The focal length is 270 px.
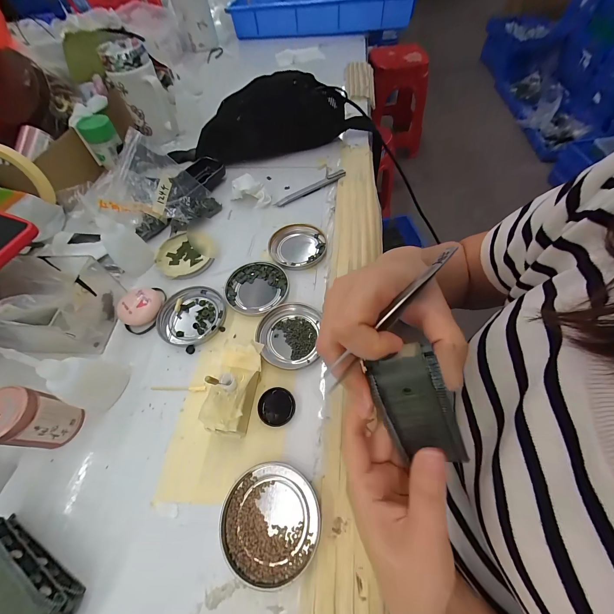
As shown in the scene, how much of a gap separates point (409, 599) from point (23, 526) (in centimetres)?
31.2

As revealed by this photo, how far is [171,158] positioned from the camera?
0.509 metres

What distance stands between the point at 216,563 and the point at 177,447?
9.7cm

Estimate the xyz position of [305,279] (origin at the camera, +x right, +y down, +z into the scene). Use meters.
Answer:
(-0.001, -0.035, 0.349)

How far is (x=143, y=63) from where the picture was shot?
1.524ft

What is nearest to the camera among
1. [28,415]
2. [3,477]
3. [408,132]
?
[28,415]

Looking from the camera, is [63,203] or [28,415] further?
[63,203]

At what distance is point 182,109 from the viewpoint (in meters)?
0.549

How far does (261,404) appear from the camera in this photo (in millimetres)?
268

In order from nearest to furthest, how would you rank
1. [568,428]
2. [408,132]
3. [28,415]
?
[568,428] < [28,415] < [408,132]

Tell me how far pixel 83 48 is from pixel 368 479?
70.3 cm

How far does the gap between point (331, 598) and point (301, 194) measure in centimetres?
45.9

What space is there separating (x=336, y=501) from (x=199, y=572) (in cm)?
11.8

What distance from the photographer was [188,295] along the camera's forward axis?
34.4 cm

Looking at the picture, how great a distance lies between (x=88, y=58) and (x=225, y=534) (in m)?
0.690

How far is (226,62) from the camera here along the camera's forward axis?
0.795m

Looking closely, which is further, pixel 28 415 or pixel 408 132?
pixel 408 132

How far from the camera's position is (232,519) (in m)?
0.224

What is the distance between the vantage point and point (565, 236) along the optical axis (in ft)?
0.668

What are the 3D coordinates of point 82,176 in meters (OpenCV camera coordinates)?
(-0.404, -0.236, 0.489)

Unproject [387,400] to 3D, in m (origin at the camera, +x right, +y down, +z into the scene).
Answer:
(0.052, 0.061, 0.176)

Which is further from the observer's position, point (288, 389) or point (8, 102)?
point (8, 102)

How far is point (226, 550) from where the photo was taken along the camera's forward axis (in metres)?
0.213
